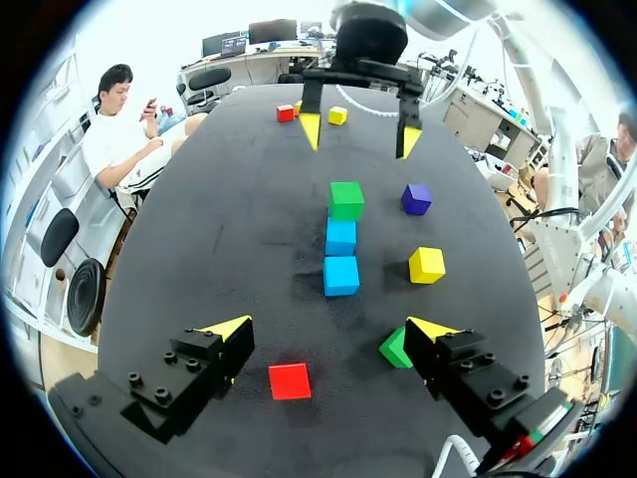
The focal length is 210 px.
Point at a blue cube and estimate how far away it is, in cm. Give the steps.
Pixel: (339, 271)
Edge pixels: (323, 277), (357, 275)
Size in pixels = sqrt((357 - 323)^2 + (277 - 275)^2) = 34 px
Physical size: about 3.1 cm
Depth = focal length * physical size / size in pixels = 210 * 3.1 / 34 = 19.1 cm
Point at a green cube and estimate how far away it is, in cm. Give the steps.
Pixel: (345, 194)
Edge pixels: (346, 182), (346, 220)
Size in pixels = 220 - 182 = 38 px
Physical size: about 4.0 cm
Depth = focal length * physical size / size in pixels = 210 * 4.0 / 38 = 22.1 cm
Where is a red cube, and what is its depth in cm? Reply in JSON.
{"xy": [289, 378], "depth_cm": 13.9}
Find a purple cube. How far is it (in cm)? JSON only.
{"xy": [416, 196], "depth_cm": 25.6}
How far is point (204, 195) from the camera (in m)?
0.27
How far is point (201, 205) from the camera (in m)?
0.26
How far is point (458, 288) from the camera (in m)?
0.22
